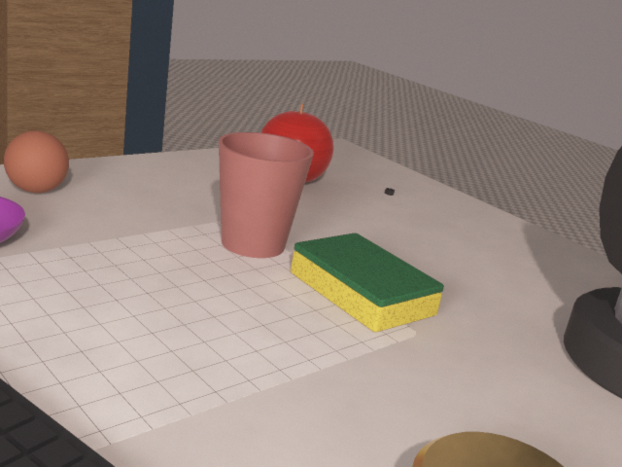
**Question:** Measure the straight-line distance from the sponge at <366, 280> to the ball at <36, 161>.
**Answer:** 30.6 centimeters

**Question:** Would you say the ball at <36, 161> is behind the spot at pixel <36, 53>, depth-wise, from the camera's view?
**Answer:** No

**Question:** Determine whether the spot at pixel <19, 32> or the sponge at <366, 280> is closer to the camera.
**Answer:** The sponge at <366, 280>

**Question:** Find the depth of the spot at pixel <369, 265>.
**Answer:** 56.5 centimeters

**Question:** Compute the norm of the vector from the cup at <259, 191> to the spot at pixel <98, 360>.
**Answer:** 19.4 centimeters

**Question:** Using depth, how far is the spot at pixel <19, 32> from the spot at pixel <36, 53>?
**Answer:** 9.4 centimeters

